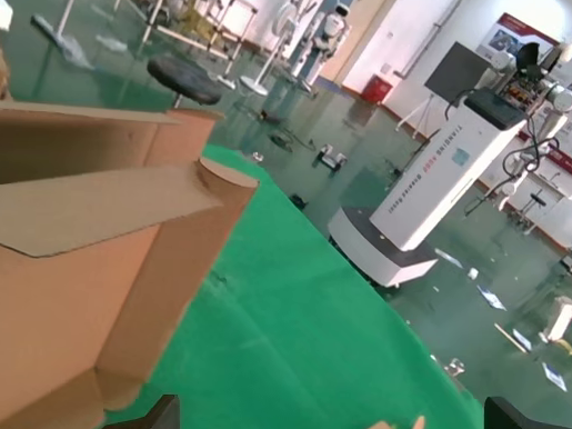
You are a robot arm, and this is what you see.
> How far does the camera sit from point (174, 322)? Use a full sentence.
The camera sees point (174, 322) at a depth of 1.3 feet.
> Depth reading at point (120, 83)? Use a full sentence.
The z-distance from the camera to point (120, 83) is 9.9 feet.
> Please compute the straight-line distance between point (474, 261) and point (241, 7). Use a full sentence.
Between point (474, 261) and point (241, 7), the distance is 11.7 feet.
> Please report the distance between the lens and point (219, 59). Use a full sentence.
From the lens, point (219, 59) is about 15.6 feet away.
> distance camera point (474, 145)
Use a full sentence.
The range from the camera to point (474, 145) is 7.1 feet.
